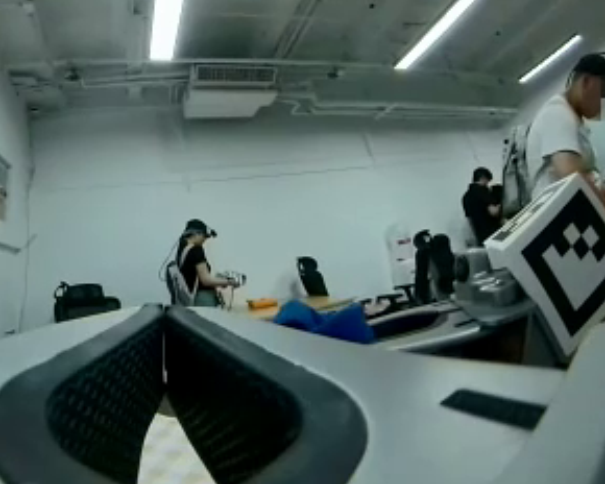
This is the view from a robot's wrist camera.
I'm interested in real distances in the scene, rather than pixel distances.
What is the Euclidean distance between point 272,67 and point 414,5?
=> 6.7 feet.
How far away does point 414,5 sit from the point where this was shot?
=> 10.9 feet.
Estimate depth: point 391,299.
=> 11.0 feet.
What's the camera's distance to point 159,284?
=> 9.6 feet.
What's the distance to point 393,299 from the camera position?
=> 11.0 feet.
